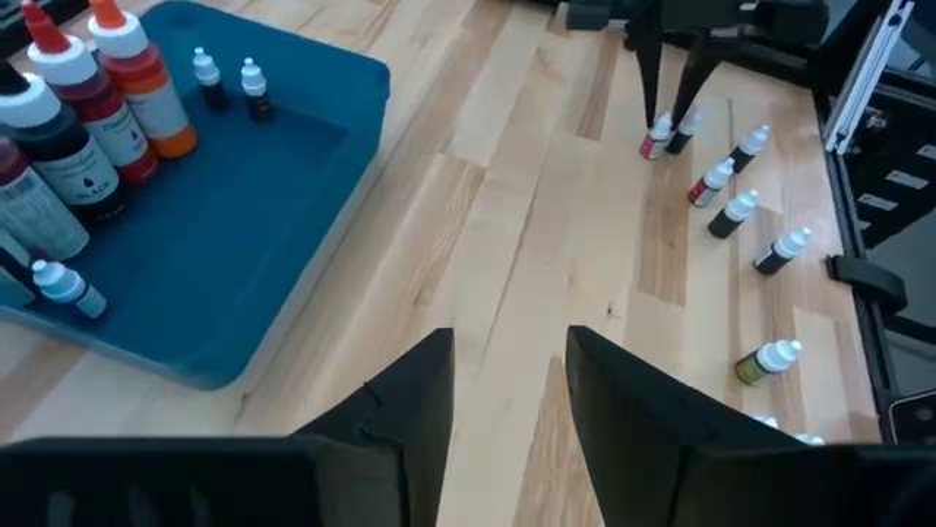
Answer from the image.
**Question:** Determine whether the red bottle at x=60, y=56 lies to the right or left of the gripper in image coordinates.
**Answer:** Left.

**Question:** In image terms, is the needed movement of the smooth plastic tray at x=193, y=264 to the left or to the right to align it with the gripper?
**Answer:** Right.

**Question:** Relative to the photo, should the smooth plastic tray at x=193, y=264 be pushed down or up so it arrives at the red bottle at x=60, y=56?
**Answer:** Up.

